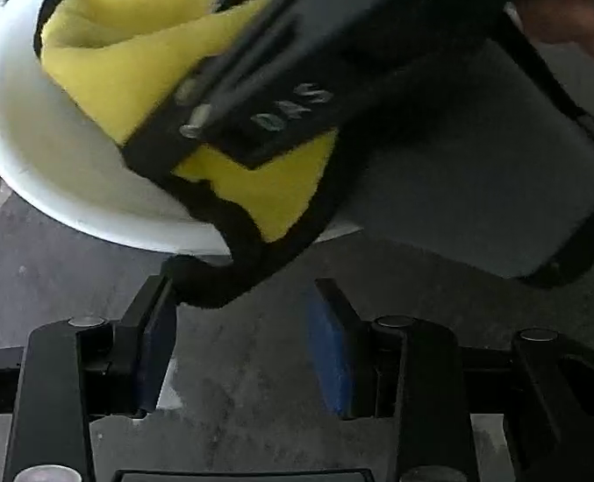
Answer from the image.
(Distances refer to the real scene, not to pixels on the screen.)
Going straight from the spot at pixel (442,3) to the spot at pixel (124,461) covers 6 in.
The distance separating the spot at pixel (239,394) and the spot at pixel (402,48) is roughly 5 in.
Comparing the spot at pixel (402,48) with the spot at pixel (288,145), the object at greater depth is the spot at pixel (288,145).
Judging by eye, the spot at pixel (442,3) is 4 in from the camera.
Judging by eye, the spot at pixel (350,437) is 8 in from the camera.
Out of the spot at pixel (412,350) and the spot at pixel (239,394), the one further from the camera is the spot at pixel (239,394).
The depth at the spot at pixel (124,461) is 8 in.
